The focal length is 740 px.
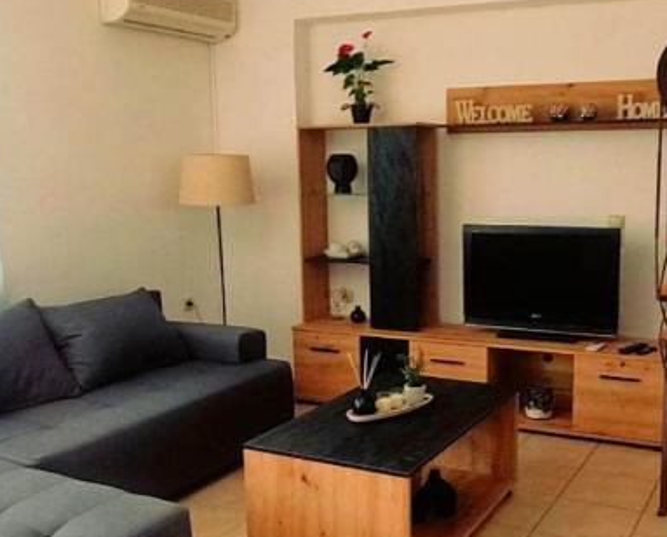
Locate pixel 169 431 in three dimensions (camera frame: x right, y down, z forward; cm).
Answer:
(-64, 64, 311)

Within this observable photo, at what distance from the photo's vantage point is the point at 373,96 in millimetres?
4385

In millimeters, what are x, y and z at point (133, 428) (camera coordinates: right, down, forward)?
(-749, 599, 2966)

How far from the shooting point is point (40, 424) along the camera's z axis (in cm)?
298

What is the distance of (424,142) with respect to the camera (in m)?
4.10

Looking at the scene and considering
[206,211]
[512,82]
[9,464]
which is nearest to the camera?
[9,464]

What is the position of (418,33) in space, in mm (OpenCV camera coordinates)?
(508, -1367, 4209)

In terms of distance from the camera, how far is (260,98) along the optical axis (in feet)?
15.2

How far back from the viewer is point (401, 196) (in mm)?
3993

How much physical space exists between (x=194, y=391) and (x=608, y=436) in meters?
1.98

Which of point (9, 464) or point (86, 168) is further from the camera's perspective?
point (86, 168)

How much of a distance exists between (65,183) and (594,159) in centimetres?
277

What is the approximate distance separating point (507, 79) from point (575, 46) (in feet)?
1.32

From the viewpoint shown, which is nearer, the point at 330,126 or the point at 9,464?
the point at 9,464

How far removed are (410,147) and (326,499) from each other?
210cm

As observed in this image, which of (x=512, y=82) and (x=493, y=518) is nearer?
(x=493, y=518)

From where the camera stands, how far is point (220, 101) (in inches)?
188

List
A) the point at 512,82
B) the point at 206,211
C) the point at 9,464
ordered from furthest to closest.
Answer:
the point at 206,211 → the point at 512,82 → the point at 9,464

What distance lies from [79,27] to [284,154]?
1.34 meters

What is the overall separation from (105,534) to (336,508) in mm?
697

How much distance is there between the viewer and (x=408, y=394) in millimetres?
2773

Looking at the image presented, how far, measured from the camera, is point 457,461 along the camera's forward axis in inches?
127

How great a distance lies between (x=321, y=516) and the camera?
2450 mm
